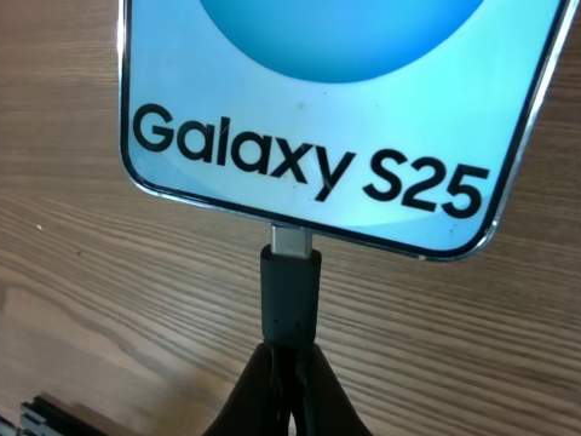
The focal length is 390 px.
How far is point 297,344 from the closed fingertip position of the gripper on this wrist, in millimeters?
9

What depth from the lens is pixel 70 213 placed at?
39.0cm

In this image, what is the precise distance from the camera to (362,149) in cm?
6.4

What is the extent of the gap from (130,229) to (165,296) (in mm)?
69

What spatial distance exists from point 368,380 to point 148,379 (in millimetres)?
210

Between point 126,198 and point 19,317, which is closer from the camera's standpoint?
point 126,198

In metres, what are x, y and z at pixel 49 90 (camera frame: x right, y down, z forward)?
(-0.243, -0.128, 0.390)

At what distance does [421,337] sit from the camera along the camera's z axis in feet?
0.821

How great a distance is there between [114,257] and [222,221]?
130mm

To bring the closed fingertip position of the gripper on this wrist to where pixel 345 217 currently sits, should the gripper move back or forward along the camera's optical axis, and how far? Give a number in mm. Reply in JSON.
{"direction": "back", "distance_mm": 27}

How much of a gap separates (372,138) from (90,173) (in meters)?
0.372

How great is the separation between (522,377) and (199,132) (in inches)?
9.57

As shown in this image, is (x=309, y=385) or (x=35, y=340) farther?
(x=35, y=340)

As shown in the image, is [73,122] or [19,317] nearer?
[73,122]

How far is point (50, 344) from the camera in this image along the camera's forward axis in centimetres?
42.3

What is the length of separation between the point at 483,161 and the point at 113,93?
362 mm

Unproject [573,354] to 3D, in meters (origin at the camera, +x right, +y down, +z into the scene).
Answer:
(0.156, 0.075, 0.215)

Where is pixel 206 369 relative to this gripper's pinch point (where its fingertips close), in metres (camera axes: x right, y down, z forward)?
(-0.070, 0.093, 0.235)

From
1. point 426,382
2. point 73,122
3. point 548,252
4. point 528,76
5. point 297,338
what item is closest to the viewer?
point 528,76

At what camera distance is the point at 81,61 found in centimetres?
36.6

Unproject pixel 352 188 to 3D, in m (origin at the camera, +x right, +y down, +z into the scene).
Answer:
(0.010, -0.005, 0.066)

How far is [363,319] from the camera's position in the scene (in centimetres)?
26.6

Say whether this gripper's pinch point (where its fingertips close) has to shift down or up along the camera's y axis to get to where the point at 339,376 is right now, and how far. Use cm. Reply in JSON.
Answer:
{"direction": "down", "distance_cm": 7.7}

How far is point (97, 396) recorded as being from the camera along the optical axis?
1.299 feet

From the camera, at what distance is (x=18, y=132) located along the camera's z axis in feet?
1.369

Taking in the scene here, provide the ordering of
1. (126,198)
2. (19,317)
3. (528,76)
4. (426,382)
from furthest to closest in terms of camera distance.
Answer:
(19,317), (126,198), (426,382), (528,76)

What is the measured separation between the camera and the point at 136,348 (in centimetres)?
36.5
